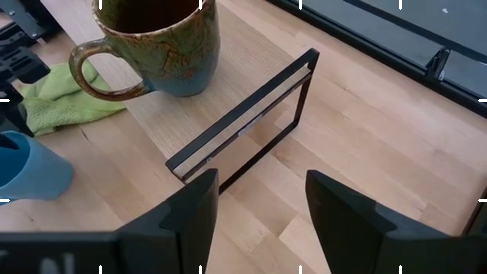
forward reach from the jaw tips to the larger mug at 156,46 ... 110 mm.
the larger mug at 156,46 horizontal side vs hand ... Left.
